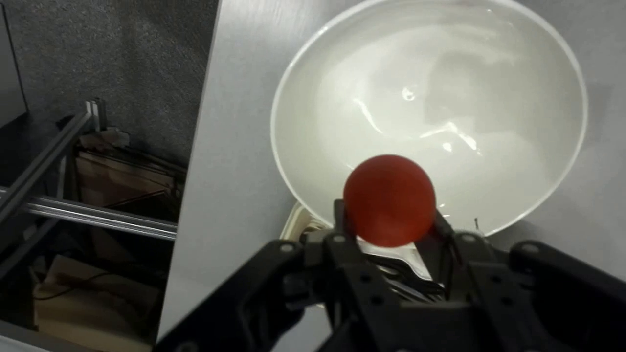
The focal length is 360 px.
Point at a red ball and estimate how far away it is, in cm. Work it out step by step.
Position in the image: (388, 189)
Edges: (378, 156), (401, 245)
Span in the image = √((401 − 378)² + (245 − 156)²) = 92 px
Real span ≈ 3.9 cm
Depth = focal length × real span / span in the image = 360 × 3.9 / 92 = 15.3 cm
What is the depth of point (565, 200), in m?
0.315
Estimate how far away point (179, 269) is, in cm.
45.8
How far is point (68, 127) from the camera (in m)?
1.185
